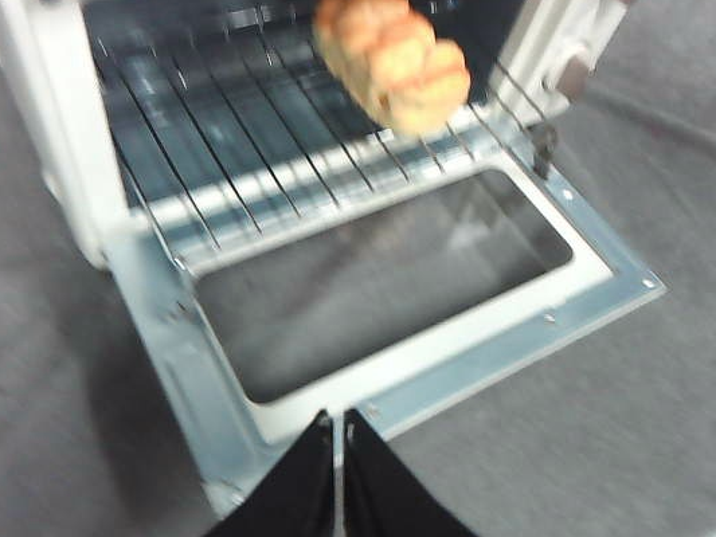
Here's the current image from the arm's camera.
I want to know how far the bread at column 395, row 54 is from the camera. Use a full sentence.
In camera coordinates, the bread at column 395, row 54 has a depth of 13.3 inches.
When you look at this picture and think about how far things are from the camera, which would you say is nearer, the surface at column 618, row 228 or the surface at column 180, row 369? Use a full sentence.
Between the surface at column 618, row 228 and the surface at column 180, row 369, the one more in the foreground is the surface at column 180, row 369.
Please tell me the depth of the surface at column 144, row 226 as seen from the camera. Use a full sentence.
The z-distance from the camera to the surface at column 144, row 226 is 13.1 inches.
Depth estimate for the surface at column 341, row 253, please. Use a full sentence.
The distance from the camera to the surface at column 341, row 253 comes out to 15.9 inches.
